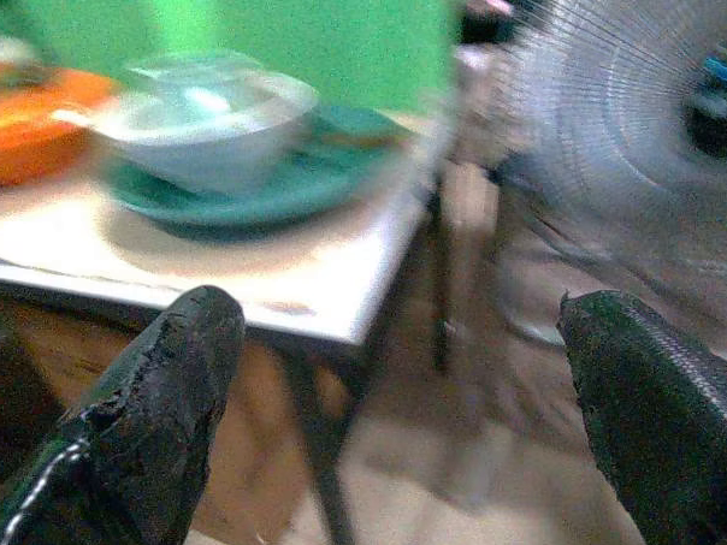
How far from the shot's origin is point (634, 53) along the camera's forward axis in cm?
44.5

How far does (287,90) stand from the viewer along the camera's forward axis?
0.395 metres

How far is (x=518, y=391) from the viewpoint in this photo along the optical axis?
0.674m

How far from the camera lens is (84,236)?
380mm

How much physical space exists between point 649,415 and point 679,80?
49.0 cm

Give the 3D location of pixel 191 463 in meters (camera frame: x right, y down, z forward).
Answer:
(-0.026, 0.028, 0.073)

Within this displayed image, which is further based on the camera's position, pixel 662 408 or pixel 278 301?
pixel 278 301

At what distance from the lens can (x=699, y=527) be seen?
0.202 ft

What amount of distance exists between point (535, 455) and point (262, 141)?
82.1cm

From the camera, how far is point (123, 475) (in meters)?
0.061

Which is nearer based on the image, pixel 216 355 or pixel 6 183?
pixel 216 355

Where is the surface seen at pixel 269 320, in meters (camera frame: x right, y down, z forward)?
(-0.057, 0.029, 0.296)

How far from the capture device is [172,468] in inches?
2.70

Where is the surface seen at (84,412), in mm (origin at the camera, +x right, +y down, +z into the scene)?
(-34, 17, 61)

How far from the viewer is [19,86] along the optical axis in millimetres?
470

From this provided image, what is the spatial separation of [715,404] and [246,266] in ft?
0.984

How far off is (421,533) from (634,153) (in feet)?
2.232

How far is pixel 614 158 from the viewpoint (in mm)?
486

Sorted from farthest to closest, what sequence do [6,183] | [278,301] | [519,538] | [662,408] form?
[519,538] > [6,183] > [278,301] > [662,408]

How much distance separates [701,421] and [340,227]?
1.018 ft

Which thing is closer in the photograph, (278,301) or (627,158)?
(278,301)

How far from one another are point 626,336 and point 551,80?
0.462 metres

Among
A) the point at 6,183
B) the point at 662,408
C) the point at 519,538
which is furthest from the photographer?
the point at 519,538
